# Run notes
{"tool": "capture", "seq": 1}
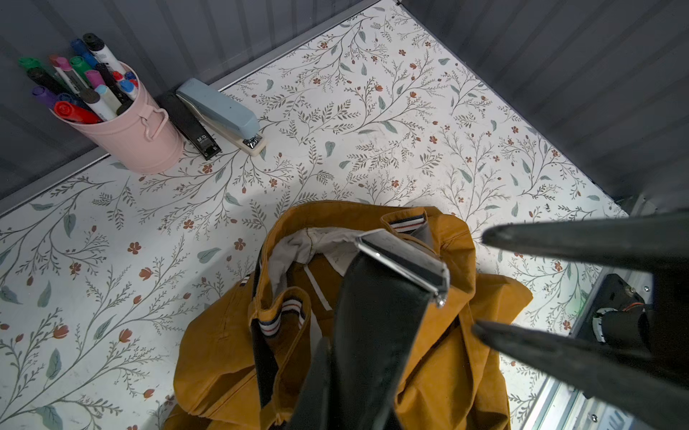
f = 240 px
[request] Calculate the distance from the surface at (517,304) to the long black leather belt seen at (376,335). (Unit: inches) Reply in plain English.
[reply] The distance from the surface at (517,304) to the long black leather belt seen at (376,335) is 14.5in.
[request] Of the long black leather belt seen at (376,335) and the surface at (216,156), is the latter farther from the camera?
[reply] yes
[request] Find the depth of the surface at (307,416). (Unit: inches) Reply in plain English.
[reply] In this image, the depth of the surface at (307,416) is roughly 2.4in.
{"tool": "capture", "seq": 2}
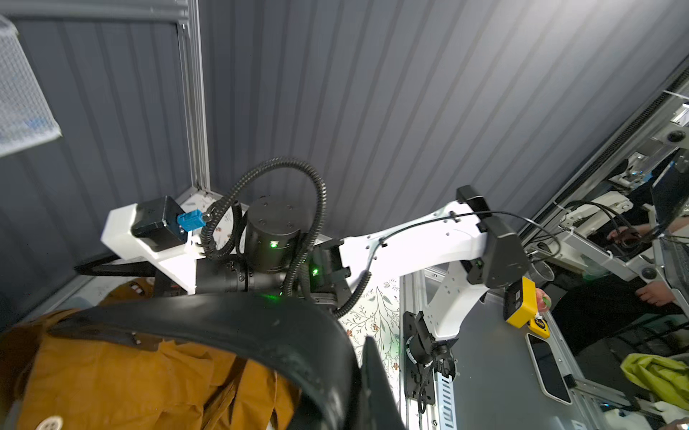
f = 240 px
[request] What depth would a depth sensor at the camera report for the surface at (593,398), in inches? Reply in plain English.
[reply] From the viewpoint of this photo, the surface at (593,398) is 26.5in away.
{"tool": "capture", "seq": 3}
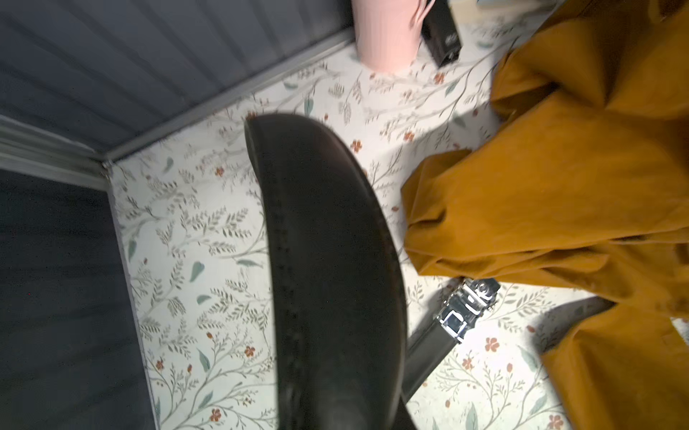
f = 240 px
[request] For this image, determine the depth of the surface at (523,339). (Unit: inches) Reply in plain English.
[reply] In camera coordinates, the surface at (523,339) has a depth of 11.2in.
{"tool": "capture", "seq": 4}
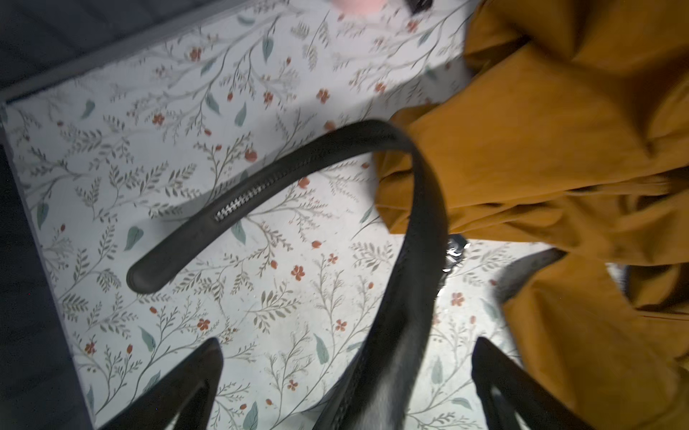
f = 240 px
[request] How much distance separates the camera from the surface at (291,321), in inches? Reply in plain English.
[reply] The distance between the camera and the surface at (291,321) comes out to 11.5in.
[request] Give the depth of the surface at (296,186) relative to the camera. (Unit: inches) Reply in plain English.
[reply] From the viewpoint of this photo, the surface at (296,186) is 11.9in away.
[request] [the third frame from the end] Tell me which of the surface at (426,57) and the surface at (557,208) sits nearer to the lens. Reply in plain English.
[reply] Out of the surface at (426,57) and the surface at (557,208), closest to the camera is the surface at (426,57).
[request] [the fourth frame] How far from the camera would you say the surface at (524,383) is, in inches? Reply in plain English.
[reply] The distance between the camera and the surface at (524,383) comes out to 2.7in.
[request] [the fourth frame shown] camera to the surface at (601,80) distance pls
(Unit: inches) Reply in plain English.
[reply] Measured from the camera, the surface at (601,80) is 10.1in away.
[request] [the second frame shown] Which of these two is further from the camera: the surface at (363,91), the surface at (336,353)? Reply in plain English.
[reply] Of the surface at (363,91) and the surface at (336,353), the camera is farther from the surface at (363,91).
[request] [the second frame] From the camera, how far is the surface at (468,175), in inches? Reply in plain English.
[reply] The surface at (468,175) sits 26.2in from the camera.
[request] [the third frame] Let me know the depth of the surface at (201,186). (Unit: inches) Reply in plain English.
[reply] The surface at (201,186) sits 14.7in from the camera.
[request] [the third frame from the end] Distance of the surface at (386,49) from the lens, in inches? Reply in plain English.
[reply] The range from the camera to the surface at (386,49) is 21.1in.
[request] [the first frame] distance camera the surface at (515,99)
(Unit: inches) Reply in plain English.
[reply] The surface at (515,99) is at a depth of 23.0in.
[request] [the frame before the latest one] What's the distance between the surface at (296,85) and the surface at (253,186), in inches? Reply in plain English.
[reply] The actual distance between the surface at (296,85) and the surface at (253,186) is close to 6.3in.
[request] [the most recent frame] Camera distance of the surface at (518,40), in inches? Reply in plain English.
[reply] The surface at (518,40) is at a depth of 11.5in.
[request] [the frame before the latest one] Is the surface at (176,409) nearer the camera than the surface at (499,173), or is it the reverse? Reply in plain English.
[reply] In the depth comparison of the surface at (176,409) and the surface at (499,173), the closer one is the surface at (499,173).
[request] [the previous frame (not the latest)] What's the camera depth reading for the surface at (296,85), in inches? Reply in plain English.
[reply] The distance between the lens and the surface at (296,85) is 14.6in.
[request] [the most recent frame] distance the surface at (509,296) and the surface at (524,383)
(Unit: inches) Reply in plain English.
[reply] The surface at (509,296) and the surface at (524,383) sit about 10.8in from each other.
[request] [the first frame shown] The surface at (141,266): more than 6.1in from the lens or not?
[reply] yes
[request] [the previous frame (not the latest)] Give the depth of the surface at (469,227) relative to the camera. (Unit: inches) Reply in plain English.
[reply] The distance between the camera and the surface at (469,227) comes out to 9.3in.
